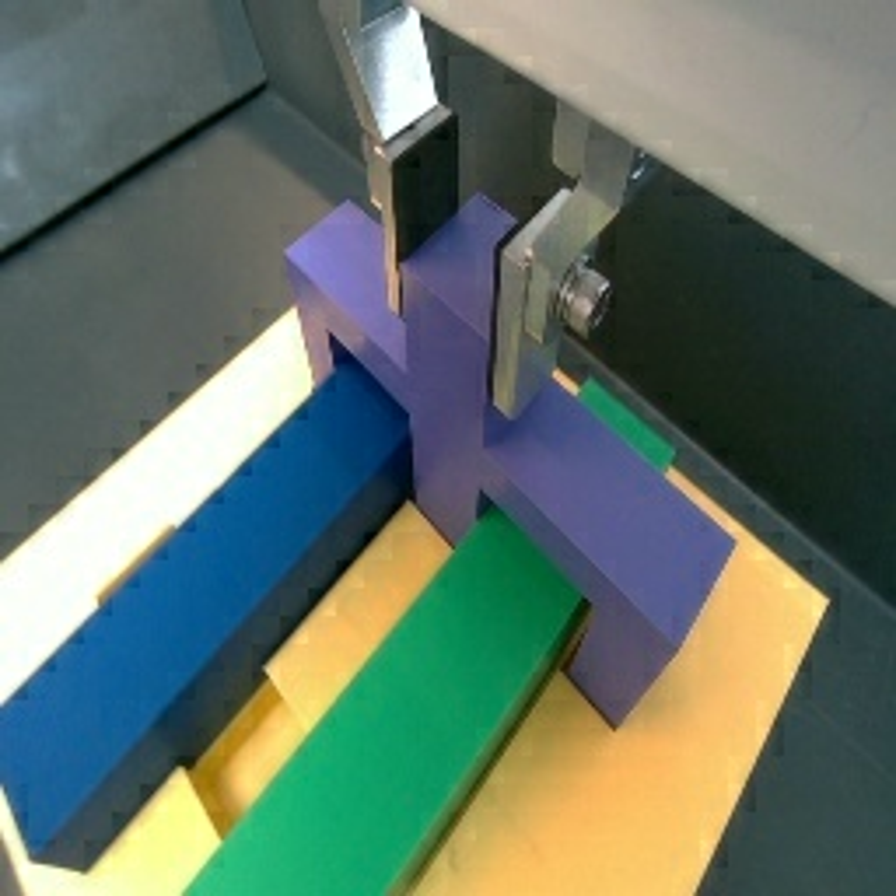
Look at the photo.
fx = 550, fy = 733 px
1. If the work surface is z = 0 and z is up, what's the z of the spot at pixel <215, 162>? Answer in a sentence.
The spot at pixel <215, 162> is 0.0 in above the work surface.
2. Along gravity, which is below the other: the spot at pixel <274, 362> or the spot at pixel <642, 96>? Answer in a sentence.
Of the spot at pixel <274, 362> and the spot at pixel <642, 96>, the spot at pixel <274, 362> is lower.
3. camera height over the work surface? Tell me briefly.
The camera is 9.4 in above the work surface.
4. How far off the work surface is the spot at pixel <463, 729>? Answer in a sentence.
Relative to the work surface, the height of the spot at pixel <463, 729> is 3.2 in.
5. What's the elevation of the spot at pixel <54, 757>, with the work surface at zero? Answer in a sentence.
Measured up from the work surface, the spot at pixel <54, 757> is at 3.2 in.
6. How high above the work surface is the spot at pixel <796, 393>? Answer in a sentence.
Relative to the work surface, the height of the spot at pixel <796, 393> is 1.7 in.
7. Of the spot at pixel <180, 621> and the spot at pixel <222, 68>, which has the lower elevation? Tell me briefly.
The one that's lower is the spot at pixel <222, 68>.
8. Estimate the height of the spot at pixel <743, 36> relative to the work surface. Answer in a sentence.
Measured up from the work surface, the spot at pixel <743, 36> is at 8.2 in.
